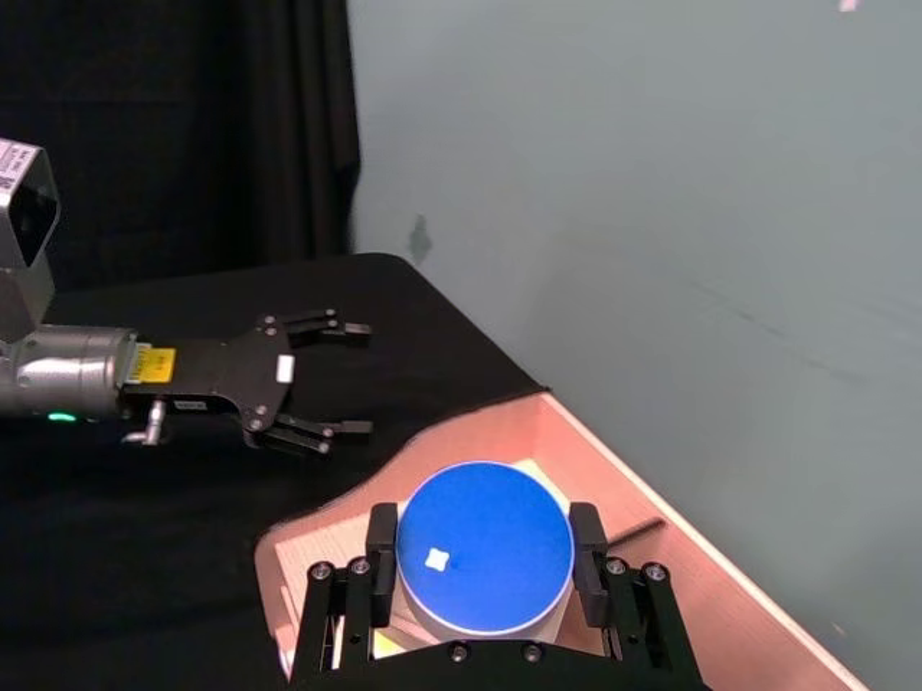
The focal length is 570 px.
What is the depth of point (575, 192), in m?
0.505
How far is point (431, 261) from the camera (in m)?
0.783
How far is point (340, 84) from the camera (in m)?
0.870
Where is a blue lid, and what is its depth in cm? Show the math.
Pixel: (484, 540)
Edge pixels: (398, 548), (572, 548)
Size in pixels = 572 - 398 = 174 px
True size ~ 4.6 cm
Depth = focal length * true size / size in pixels = 570 * 4.6 / 174 = 15.1 cm
